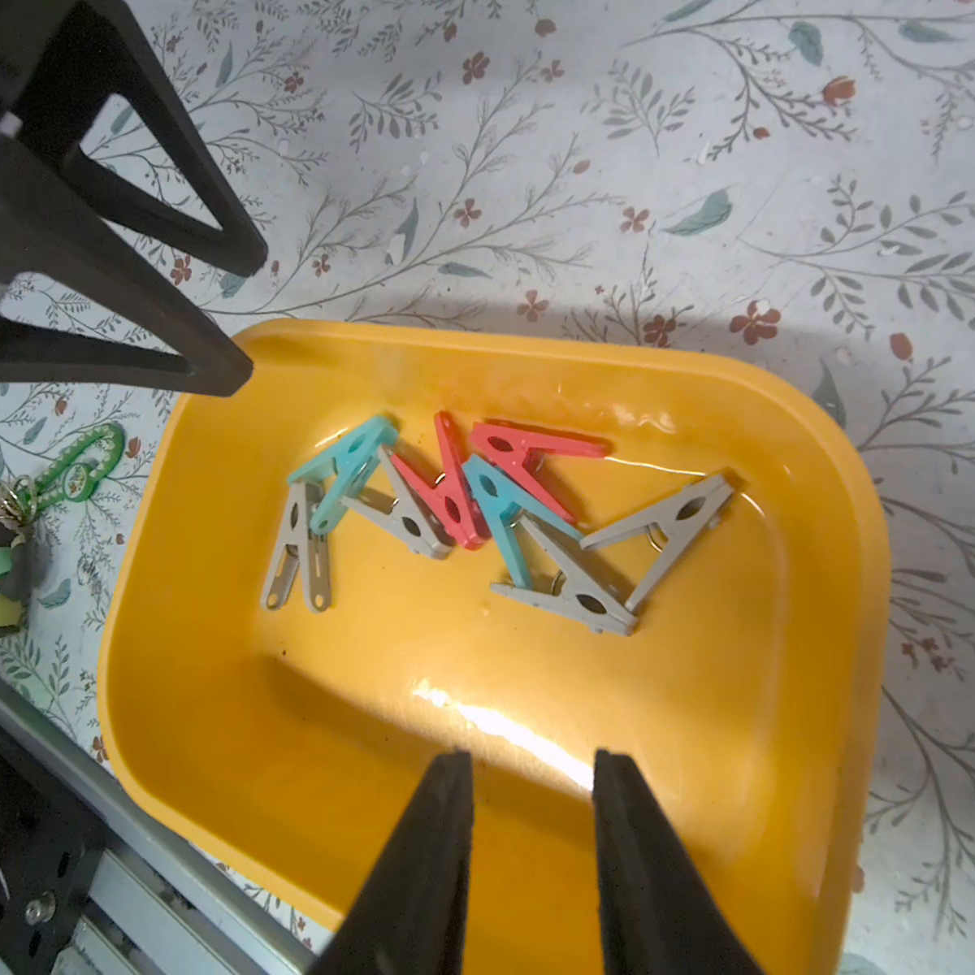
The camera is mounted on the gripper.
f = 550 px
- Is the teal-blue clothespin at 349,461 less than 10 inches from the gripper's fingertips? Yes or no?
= Yes.
